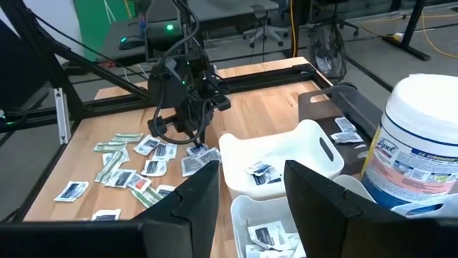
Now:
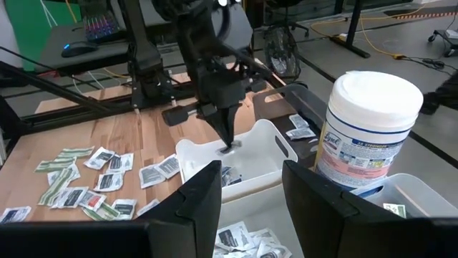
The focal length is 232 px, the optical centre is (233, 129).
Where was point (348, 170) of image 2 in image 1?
[403, 181]
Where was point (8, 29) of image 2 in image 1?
[76, 24]
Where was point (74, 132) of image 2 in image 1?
[126, 119]
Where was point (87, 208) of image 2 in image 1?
[134, 190]
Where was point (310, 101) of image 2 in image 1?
[360, 104]
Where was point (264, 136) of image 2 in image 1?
[308, 137]
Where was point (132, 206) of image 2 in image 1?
hidden
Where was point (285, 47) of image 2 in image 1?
[332, 46]
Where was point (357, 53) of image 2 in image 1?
[414, 55]
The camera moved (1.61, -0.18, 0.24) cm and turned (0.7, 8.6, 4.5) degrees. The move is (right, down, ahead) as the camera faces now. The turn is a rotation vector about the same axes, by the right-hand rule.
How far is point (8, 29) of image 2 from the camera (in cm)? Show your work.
Match in image 1: (76, 24)
Lens distortion: small
Without the rotation = (76, 24) rotated by (-0.7, -8.6, -4.5) degrees = (11, 30)
Parallax in x = 11 - 8 = 3 px, too small to triangulate
Depth ≈ 263.6 cm
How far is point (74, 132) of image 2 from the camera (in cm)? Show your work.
Match in image 1: (126, 119)
Lens distortion: small
Without the rotation = (126, 119) rotated by (-0.7, -8.6, -4.5) degrees = (80, 132)
Parallax in x = 80 - 74 = 6 px, too small to triangulate
Depth ≈ 61.3 cm
